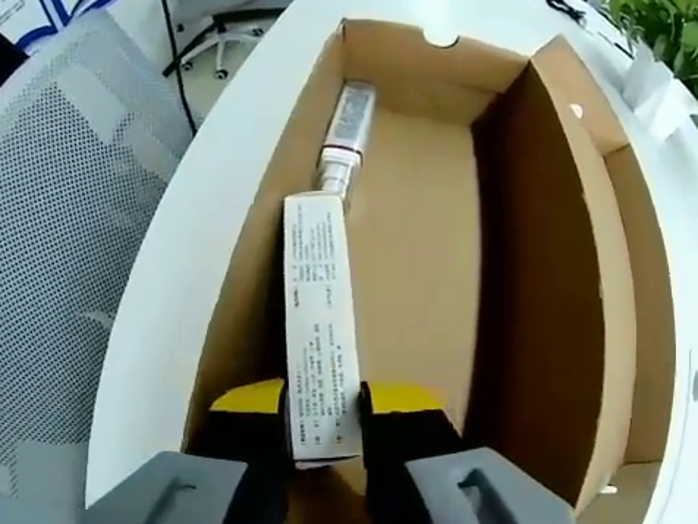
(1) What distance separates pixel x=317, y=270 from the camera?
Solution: about 13.5 cm
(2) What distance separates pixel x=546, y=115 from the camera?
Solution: about 15.9 cm
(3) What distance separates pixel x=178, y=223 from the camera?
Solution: about 21.2 cm
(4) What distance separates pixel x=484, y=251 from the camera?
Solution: about 20.7 cm
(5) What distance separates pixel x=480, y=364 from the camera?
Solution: about 17.7 cm
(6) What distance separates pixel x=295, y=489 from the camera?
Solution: about 14.3 cm
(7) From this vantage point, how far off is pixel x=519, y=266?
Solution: about 18.1 cm
